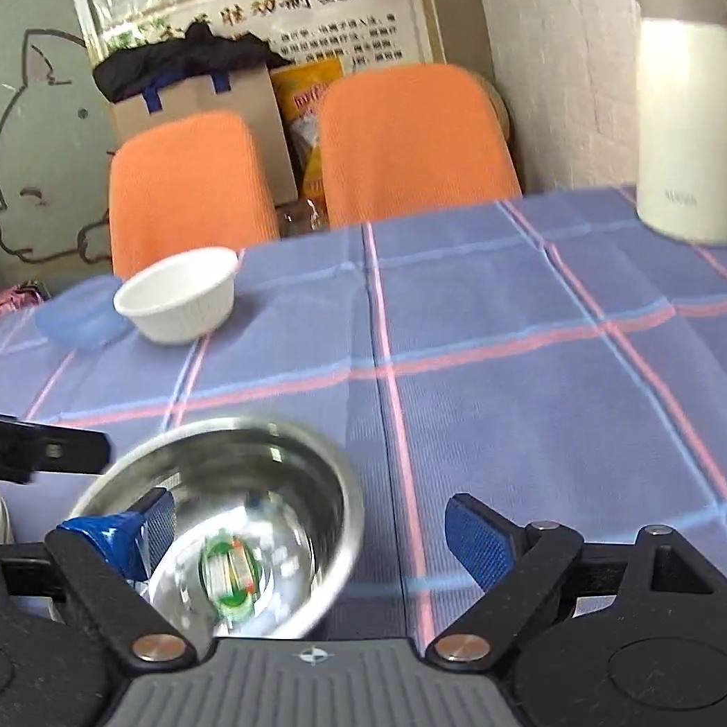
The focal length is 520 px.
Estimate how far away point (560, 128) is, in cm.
89.0
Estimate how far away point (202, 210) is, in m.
0.960
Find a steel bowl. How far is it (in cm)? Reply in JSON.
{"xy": [265, 484], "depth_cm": 24.3}
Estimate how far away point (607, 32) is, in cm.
57.0
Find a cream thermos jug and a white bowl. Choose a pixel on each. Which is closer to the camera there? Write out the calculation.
Cream thermos jug: at (696, 99), depth ≈ 31.1 cm
White bowl: at (191, 305), depth ≈ 40.0 cm
Comparison: 31.1 < 40.0
Closer to the camera: cream thermos jug
